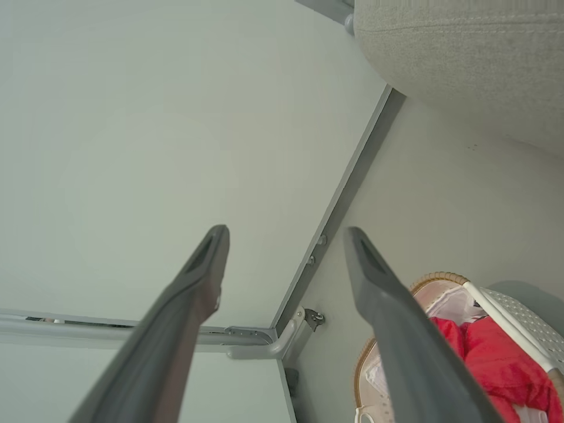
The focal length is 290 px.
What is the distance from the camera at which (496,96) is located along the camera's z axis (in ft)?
0.79

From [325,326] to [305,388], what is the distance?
24.1cm

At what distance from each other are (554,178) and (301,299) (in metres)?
0.85

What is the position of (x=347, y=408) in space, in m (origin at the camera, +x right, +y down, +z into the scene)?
(0.177, 0.526, 0.726)

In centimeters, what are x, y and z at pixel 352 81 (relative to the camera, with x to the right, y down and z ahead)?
(17.1, -31.3, 71.8)

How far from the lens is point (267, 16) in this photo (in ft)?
2.04

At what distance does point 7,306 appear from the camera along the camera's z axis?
31.77 inches

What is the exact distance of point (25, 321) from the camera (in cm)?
76.4

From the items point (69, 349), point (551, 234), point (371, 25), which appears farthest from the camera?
point (69, 349)

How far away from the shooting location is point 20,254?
2.401 ft

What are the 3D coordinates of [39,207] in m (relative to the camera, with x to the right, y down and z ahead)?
(-0.599, -0.012, 0.685)

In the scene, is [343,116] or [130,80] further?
[343,116]

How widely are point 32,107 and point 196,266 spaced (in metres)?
0.74

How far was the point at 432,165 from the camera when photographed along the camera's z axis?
0.65m

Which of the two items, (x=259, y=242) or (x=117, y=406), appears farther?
(x=259, y=242)

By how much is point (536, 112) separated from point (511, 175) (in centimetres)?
32.9

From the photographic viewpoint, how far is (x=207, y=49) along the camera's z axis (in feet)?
2.07

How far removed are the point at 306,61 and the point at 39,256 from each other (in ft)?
2.82

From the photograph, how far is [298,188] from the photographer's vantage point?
0.83 meters

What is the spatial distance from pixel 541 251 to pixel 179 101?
2.422ft

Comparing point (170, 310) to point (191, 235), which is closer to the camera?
point (170, 310)

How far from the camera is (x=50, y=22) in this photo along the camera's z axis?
0.54 m

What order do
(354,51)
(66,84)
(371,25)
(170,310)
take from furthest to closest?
(354,51), (66,84), (371,25), (170,310)
